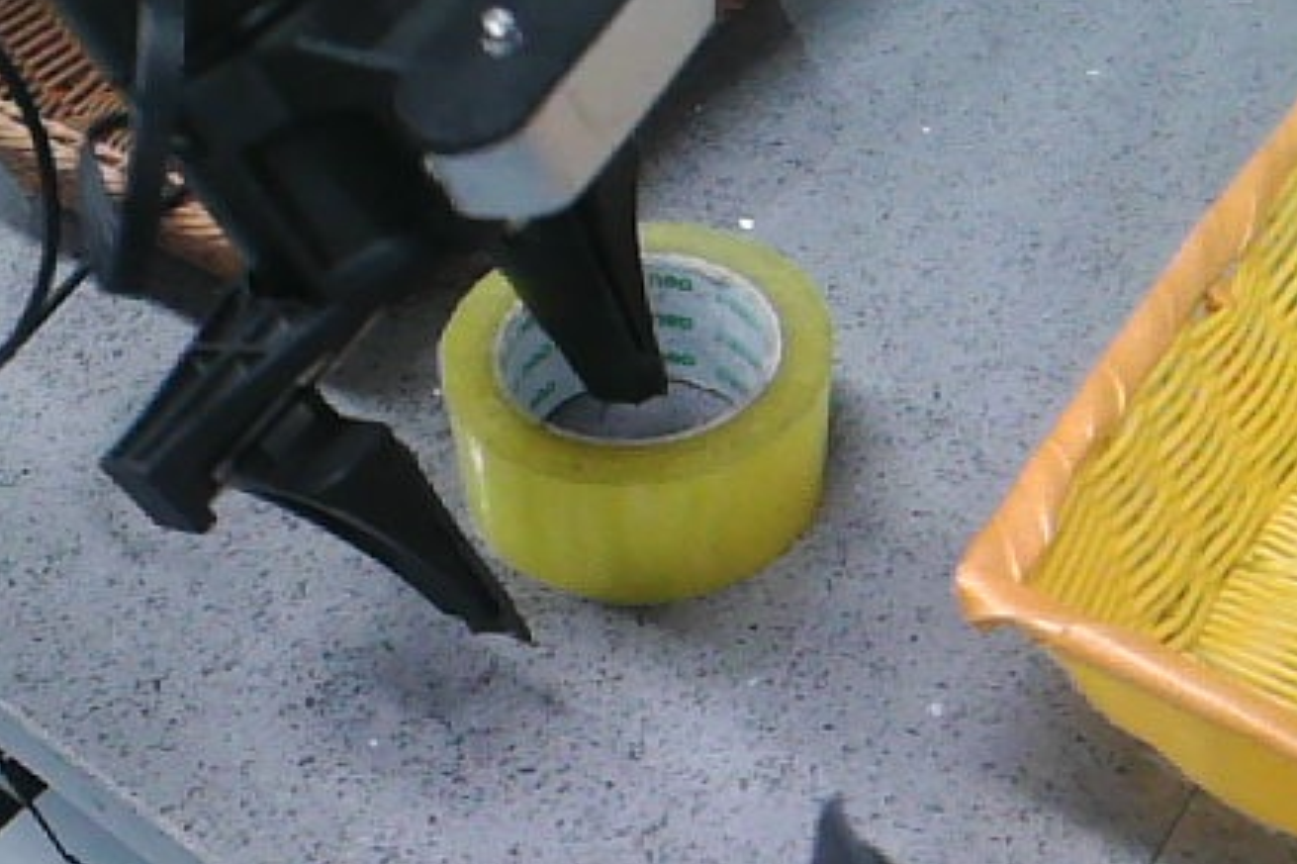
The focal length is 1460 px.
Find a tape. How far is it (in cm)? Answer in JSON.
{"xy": [660, 500], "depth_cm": 37.7}
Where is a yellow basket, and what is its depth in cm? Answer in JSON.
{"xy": [1253, 541], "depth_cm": 38.1}
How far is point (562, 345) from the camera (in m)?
0.367
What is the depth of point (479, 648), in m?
0.402
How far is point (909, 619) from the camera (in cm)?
39.6
